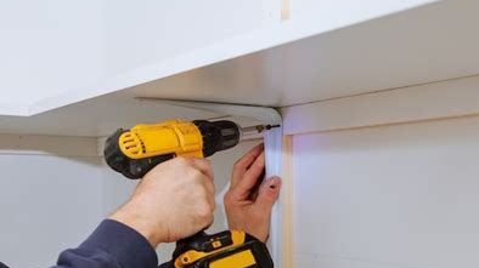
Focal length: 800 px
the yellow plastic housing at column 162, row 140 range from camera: 87.9 cm
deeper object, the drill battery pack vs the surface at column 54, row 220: The surface at column 54, row 220
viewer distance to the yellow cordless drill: 92.2 cm
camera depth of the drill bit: 103.9 cm
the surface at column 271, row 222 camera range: 103.8 cm
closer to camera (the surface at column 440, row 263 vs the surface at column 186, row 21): The surface at column 440, row 263
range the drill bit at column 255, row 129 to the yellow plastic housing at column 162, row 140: 19.0 cm
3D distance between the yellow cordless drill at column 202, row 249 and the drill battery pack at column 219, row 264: 2.7 cm
